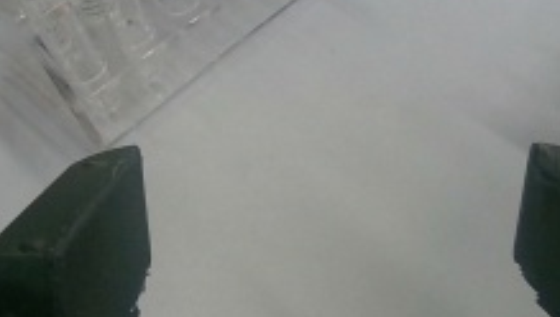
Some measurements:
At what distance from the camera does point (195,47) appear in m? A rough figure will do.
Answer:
0.25 meters from the camera.
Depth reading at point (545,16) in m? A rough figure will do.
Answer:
Around 0.25 meters.
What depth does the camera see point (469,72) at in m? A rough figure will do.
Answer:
It's roughly 0.24 meters from the lens.
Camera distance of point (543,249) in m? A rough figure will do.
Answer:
Estimated at 0.09 meters.
